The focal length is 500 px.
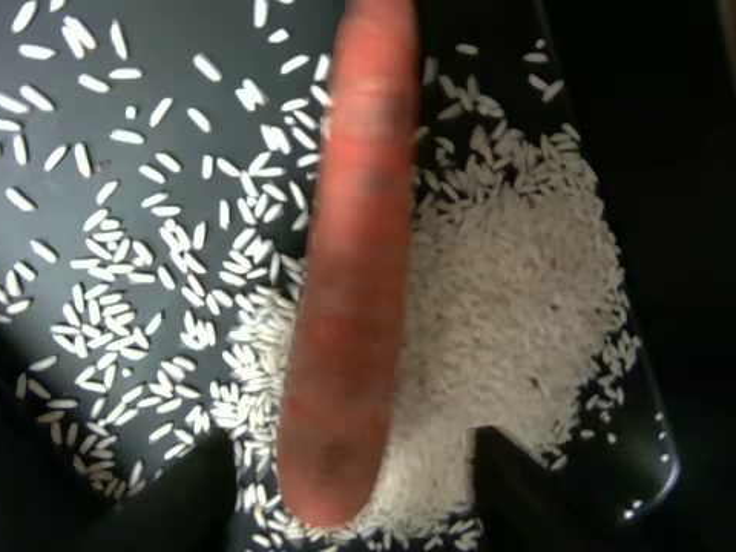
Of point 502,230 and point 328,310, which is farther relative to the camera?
point 502,230

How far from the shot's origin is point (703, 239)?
129 millimetres

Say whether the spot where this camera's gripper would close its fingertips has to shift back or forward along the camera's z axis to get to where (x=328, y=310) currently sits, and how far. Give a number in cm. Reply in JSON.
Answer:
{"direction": "forward", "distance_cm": 2.2}

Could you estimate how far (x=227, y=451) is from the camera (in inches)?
3.59

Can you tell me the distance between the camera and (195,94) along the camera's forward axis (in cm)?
11.6

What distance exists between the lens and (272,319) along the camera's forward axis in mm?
134

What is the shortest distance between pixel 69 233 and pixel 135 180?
0.021 m

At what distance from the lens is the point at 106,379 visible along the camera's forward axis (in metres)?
0.127

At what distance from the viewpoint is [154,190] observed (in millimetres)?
119

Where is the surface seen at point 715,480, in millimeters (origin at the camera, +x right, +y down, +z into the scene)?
(117, 69, 171)

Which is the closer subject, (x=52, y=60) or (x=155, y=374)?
(x=52, y=60)

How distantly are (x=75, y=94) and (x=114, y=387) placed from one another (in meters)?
0.073

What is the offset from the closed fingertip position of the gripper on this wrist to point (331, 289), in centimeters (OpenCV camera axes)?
(-0.4, -3.1, 2.1)

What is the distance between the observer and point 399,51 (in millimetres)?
110

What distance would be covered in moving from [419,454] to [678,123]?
11.4 centimetres

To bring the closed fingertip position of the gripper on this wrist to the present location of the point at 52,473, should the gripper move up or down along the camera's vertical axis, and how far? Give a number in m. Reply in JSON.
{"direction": "down", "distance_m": 0.019}

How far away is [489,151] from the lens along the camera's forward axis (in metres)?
0.138

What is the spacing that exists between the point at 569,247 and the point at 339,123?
0.082 meters

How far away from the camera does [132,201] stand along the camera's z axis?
119 millimetres

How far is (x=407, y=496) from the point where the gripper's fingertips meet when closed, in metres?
0.075

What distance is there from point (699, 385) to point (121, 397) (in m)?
0.170

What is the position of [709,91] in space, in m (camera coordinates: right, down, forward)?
(0.072, -0.039, 0.107)

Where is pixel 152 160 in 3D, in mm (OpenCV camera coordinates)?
(-52, -28, 117)

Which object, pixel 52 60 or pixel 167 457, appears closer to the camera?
pixel 52 60

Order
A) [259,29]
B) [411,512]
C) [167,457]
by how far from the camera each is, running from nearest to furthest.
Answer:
1. [259,29]
2. [167,457]
3. [411,512]

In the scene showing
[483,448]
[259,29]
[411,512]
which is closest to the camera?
[483,448]
